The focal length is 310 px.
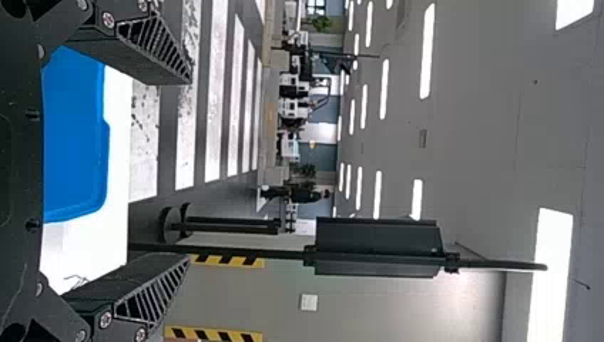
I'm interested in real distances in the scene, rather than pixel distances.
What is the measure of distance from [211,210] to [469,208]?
2.775 meters

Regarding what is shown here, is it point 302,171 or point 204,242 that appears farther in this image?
point 302,171

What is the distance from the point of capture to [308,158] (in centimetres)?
1301.7

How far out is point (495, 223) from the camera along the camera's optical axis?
2.592m

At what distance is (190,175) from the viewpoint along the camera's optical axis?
9.459 ft

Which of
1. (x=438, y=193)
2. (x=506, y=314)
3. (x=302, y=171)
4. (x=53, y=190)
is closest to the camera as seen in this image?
(x=53, y=190)

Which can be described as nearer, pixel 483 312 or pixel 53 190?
pixel 53 190

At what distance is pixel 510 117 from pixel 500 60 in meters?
0.563

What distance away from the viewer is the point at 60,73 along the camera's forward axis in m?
0.390

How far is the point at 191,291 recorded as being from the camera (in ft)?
7.983

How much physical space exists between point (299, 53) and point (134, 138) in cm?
739.0

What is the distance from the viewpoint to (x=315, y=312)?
2.439m

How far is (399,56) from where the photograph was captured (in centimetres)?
584.5

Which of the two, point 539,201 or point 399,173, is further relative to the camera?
point 399,173

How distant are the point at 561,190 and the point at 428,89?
2650mm

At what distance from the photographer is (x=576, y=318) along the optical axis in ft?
5.750

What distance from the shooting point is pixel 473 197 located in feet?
9.703

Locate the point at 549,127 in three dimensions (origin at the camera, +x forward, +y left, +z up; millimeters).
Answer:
(2056, -1661, 286)

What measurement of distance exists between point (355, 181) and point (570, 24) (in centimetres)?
734.0

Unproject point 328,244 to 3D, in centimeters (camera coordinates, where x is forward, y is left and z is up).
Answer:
(170.7, -14.4, -41.3)

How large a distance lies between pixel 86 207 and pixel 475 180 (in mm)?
3223

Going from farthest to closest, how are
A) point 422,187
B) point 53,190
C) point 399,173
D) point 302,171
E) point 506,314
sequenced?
point 302,171, point 399,173, point 422,187, point 506,314, point 53,190

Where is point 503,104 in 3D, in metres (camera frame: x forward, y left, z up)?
(2.582, -1.698, 0.551)
